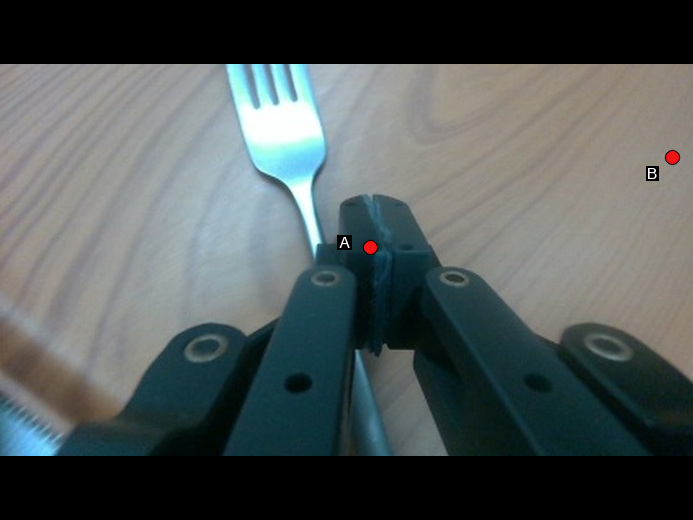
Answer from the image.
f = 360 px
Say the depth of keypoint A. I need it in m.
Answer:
approximately 0.084 metres
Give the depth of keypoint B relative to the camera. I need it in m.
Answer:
approximately 0.133 metres
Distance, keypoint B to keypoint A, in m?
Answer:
approximately 0.133 metres
